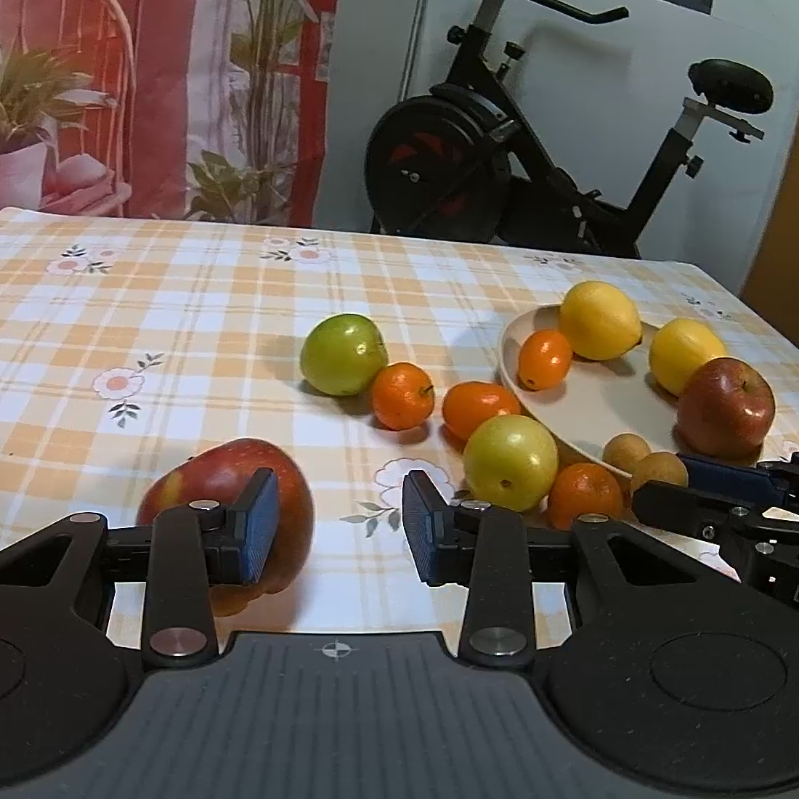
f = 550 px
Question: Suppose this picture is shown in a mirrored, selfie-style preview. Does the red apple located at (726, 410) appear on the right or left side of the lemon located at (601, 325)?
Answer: Left

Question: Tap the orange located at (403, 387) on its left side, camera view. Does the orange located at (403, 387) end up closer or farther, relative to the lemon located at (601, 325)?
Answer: Closer

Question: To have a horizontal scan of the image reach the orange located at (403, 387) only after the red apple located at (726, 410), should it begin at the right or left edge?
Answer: Right

